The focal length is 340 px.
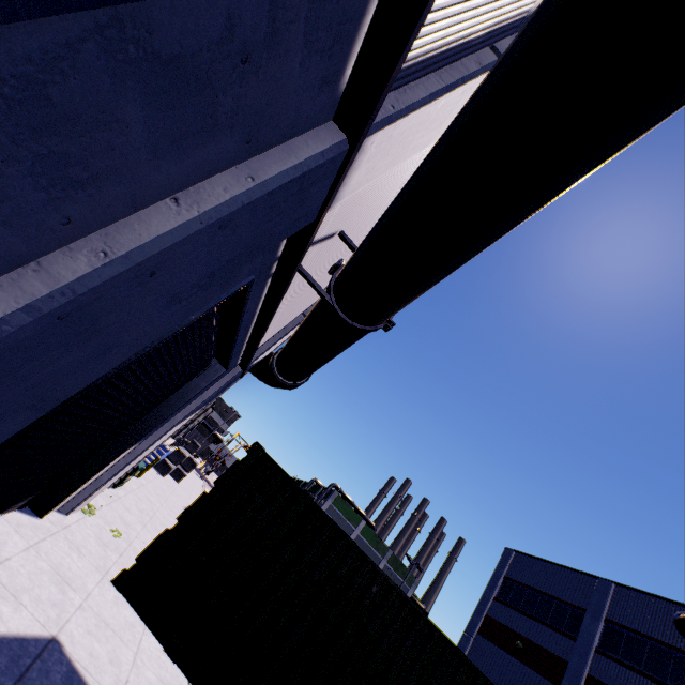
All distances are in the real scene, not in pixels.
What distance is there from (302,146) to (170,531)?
4498mm

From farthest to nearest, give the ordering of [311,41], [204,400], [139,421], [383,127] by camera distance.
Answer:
[204,400] > [139,421] > [383,127] > [311,41]

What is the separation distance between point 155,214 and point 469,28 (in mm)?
3082

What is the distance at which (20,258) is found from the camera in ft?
4.94

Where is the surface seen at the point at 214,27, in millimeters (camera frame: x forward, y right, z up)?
(1299, -485, 1195)

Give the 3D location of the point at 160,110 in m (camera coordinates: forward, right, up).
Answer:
(1.42, -0.75, 0.96)

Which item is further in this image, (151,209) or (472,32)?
(472,32)

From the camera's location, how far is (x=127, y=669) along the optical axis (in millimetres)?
5270

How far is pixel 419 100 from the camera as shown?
2.93 metres

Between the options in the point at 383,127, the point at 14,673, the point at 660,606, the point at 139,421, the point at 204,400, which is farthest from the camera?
the point at 660,606

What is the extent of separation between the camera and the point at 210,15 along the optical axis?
49.3 inches

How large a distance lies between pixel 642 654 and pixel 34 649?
92.8 ft

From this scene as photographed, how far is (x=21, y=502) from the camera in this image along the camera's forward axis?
5926 mm

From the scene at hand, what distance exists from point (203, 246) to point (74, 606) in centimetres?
663

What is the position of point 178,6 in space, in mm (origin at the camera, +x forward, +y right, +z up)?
(1151, -552, 1128)

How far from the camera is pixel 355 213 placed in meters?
5.30

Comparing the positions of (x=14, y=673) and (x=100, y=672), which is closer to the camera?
(x=14, y=673)

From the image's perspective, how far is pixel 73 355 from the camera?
2.06 meters

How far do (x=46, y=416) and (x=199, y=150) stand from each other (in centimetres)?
274

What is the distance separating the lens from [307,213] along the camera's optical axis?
3.04m

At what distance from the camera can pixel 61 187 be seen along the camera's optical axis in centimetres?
137

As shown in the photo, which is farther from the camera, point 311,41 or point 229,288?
point 229,288

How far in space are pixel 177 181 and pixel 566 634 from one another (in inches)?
1257
